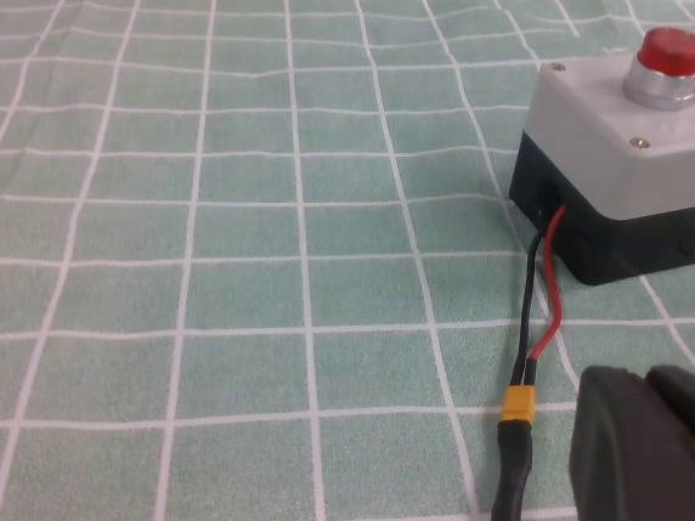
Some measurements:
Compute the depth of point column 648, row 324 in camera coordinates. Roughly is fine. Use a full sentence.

From where the picture was taken, point column 648, row 324 is about 29 centimeters away.

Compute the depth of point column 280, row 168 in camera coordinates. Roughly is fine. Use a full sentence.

From where the picture was taken, point column 280, row 168 is about 36 centimeters away.

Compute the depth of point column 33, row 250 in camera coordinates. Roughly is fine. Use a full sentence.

From where the picture was taken, point column 33, row 250 is about 30 centimeters away.

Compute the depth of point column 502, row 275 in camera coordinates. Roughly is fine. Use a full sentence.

From where the picture was taken, point column 502, row 275 is about 31 centimeters away.

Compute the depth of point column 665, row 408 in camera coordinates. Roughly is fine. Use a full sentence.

From where the picture was taken, point column 665, row 408 is about 10 centimeters away.

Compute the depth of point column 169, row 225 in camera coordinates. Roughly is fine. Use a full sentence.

From where the picture was taken, point column 169, row 225 is about 32 centimeters away.

